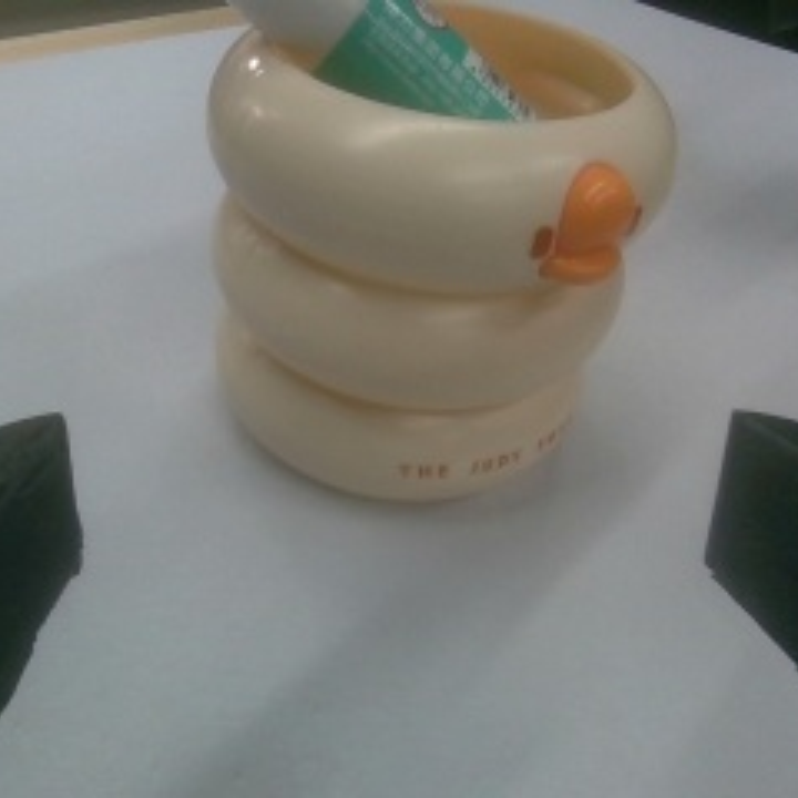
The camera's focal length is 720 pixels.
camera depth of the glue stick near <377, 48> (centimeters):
14
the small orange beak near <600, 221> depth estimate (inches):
5
